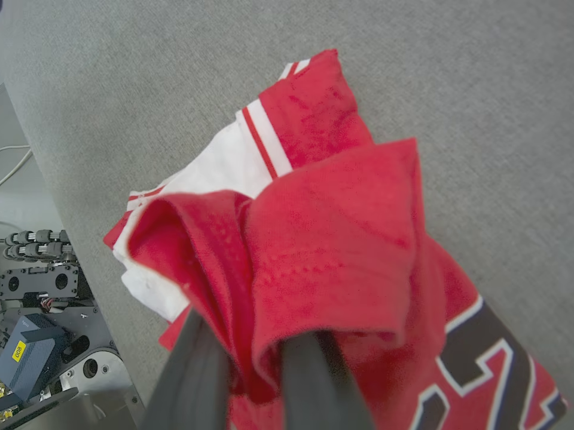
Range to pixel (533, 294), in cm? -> 15.5 cm
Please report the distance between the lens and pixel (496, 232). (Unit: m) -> 0.164 m
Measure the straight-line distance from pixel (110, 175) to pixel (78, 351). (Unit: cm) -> 38.2 cm
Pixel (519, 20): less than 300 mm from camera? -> yes
